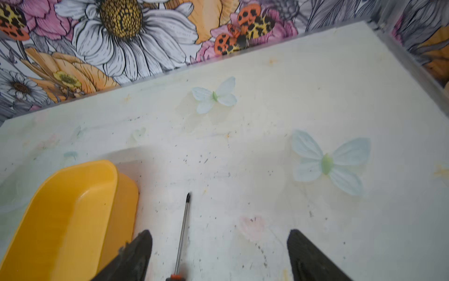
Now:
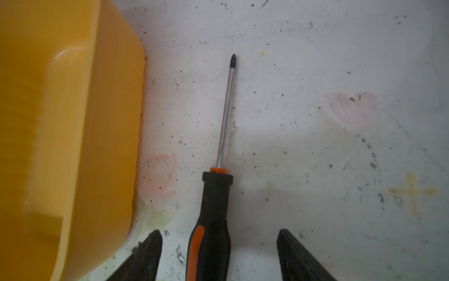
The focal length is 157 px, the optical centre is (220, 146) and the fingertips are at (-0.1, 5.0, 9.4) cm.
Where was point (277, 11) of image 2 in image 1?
[212, 165]
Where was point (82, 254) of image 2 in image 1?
out of view
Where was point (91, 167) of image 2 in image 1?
out of view
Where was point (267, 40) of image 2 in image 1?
[207, 182]
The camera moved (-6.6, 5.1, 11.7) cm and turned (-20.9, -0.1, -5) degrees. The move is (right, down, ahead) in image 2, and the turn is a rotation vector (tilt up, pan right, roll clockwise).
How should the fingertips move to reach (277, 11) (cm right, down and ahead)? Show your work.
Same point in image 1: (212, 165)
Lens distortion: small, but non-square pixels can throw off triangulation
Depth: about 14.8 cm
Right of the camera: about 5.4 cm
Down from the camera: about -11.9 cm
Offset = (right, down, depth) - fingertips = (5.4, -11.9, 14.8) - (-0.1, 5.0, 9.4) = (5.5, -16.9, 5.4) cm
Between the fingers? no
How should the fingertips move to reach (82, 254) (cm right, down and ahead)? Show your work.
Same point in image 1: out of view, so can't triangulate
Depth: about 9.4 cm
Right of the camera: about -8.4 cm
Down from the camera: about 6.0 cm
Offset = (right, down, depth) - fingertips = (-8.4, 6.0, 9.4) - (-0.1, 5.0, 9.4) = (-8.3, 1.0, 0.0) cm
Between the fingers? no
